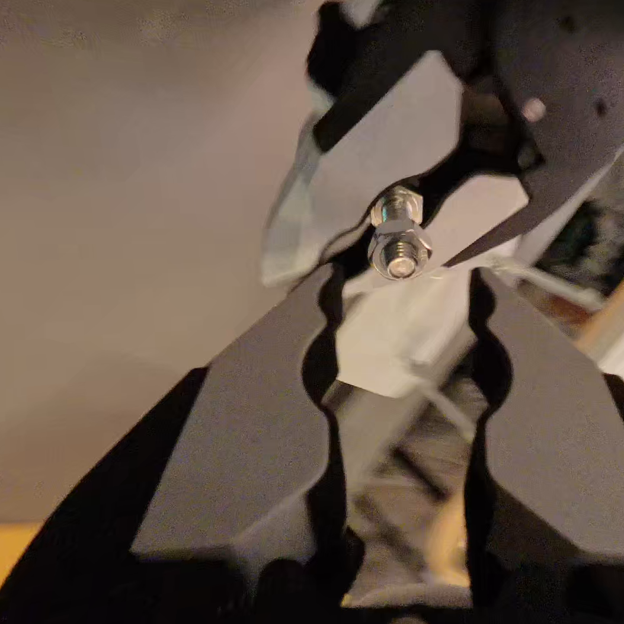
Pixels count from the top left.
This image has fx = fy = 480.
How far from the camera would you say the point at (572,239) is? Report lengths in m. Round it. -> 2.07
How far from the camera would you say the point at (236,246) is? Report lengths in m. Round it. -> 0.30
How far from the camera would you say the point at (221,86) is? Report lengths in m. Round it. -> 0.24
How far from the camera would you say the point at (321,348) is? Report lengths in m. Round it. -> 0.10
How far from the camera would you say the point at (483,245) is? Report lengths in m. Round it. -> 0.17
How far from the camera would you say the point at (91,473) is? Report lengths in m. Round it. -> 0.08
